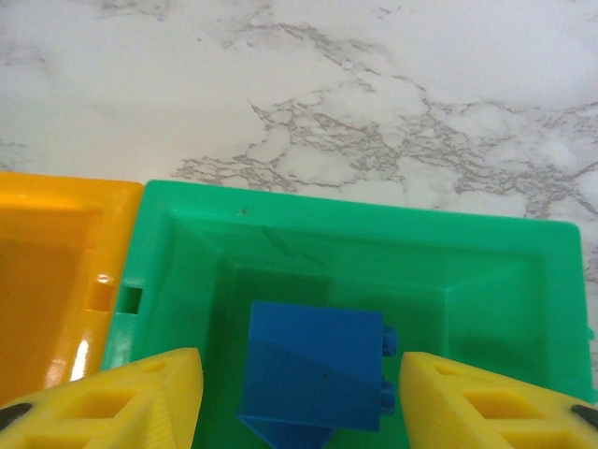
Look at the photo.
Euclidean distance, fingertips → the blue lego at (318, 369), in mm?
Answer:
Estimated at 8 mm.
